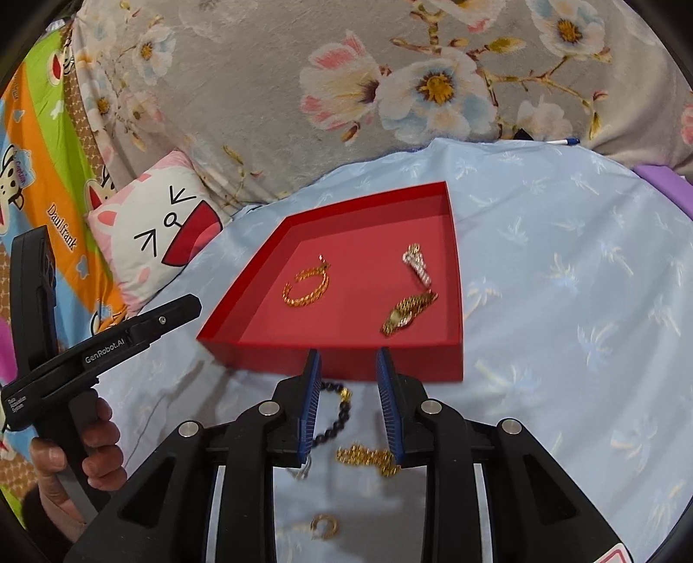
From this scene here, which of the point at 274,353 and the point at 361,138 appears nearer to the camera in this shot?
the point at 274,353

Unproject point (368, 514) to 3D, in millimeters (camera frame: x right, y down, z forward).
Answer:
(12, 136, 121)

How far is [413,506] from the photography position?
0.12 meters

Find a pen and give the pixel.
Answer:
(563,141)

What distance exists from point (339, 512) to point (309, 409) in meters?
0.11

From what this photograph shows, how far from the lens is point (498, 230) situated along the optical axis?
0.27 metres

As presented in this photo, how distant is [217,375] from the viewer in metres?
0.26

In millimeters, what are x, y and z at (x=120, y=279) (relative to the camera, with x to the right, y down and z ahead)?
(-566, -31, 487)

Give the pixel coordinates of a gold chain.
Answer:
(368, 456)

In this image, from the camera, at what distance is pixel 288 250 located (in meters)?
0.39

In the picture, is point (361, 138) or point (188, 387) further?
point (361, 138)

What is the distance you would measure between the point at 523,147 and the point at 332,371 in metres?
0.46

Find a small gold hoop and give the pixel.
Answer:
(324, 526)

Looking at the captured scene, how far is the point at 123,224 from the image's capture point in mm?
473

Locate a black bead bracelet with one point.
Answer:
[342, 411]

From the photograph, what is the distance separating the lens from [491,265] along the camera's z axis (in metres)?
0.24

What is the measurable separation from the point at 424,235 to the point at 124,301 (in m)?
0.69

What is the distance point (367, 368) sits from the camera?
0.18 metres

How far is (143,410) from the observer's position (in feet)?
0.83

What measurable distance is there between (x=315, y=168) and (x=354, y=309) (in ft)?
1.42

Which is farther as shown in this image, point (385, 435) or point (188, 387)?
point (188, 387)
